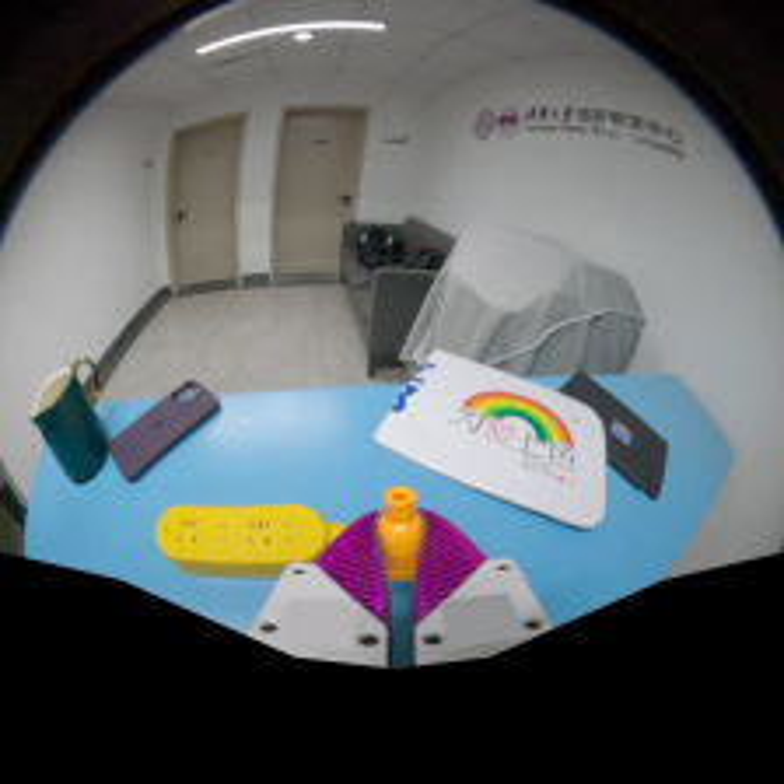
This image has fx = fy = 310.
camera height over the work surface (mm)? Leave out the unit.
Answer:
261
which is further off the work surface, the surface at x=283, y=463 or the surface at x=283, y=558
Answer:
surface at x=283, y=558
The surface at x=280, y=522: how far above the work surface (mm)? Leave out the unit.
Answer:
32
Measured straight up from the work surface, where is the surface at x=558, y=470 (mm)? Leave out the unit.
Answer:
15
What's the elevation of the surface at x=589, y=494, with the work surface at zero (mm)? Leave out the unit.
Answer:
16
